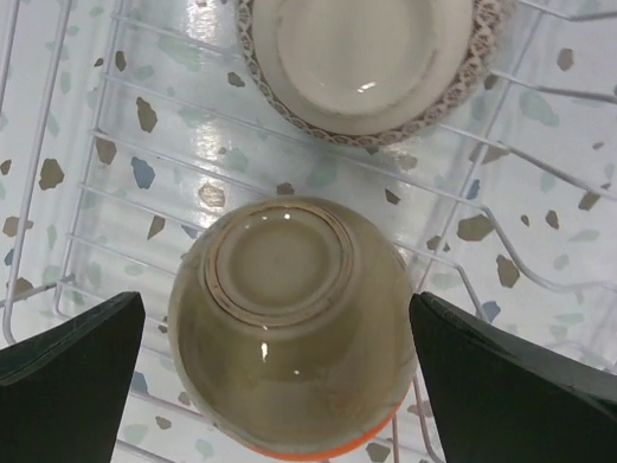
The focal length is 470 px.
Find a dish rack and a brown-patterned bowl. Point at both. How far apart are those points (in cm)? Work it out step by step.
Dish rack: at (449, 192), depth ~ 24.9 cm
Brown-patterned bowl: at (365, 47), depth ~ 14.7 cm
Offset across the image ~ 7.2 cm
Depth offset = 24.9 - 14.7 = 10.2 cm
Distance = sqrt(offset across the image**2 + depth offset**2) = sqrt(7.2**2 + 10.2**2) = 12.5 cm
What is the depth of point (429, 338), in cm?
13.4
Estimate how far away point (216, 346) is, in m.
0.171
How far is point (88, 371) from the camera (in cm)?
10.9
